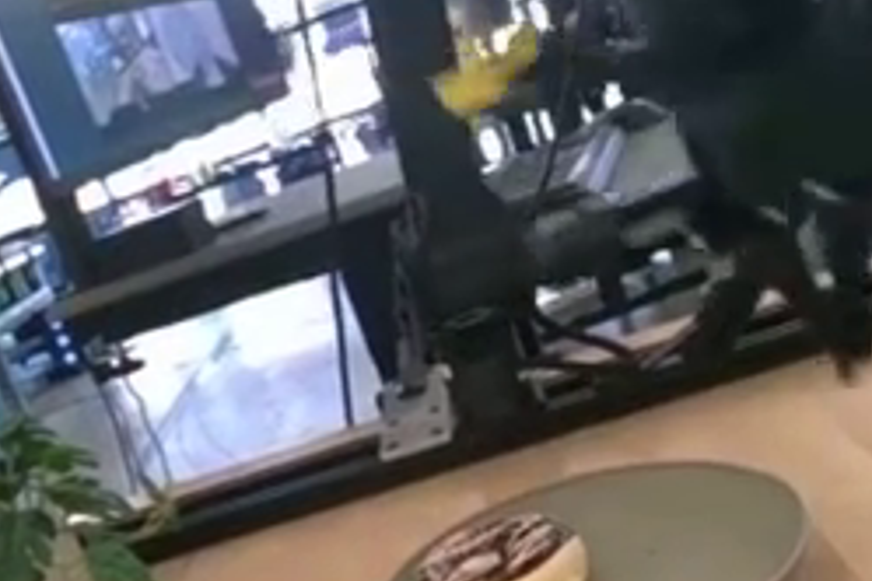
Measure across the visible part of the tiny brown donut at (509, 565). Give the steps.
Real span ≈ 8.2 cm
Edges: (416, 580), (587, 567)
Apparent span = √((587 - 416)² + (580 - 567)²) = 171 px
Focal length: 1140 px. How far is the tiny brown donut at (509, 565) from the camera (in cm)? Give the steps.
Depth = focal length × real span / apparent span = 1140 × 8.2 / 171 = 54.7 cm
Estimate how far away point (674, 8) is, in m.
0.362
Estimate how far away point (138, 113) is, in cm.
131.2
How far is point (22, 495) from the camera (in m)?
0.682
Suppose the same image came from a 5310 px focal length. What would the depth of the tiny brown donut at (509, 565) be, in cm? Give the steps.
Depth = focal length × real span / apparent span = 5310 × 8.2 / 171 = 254.6 cm
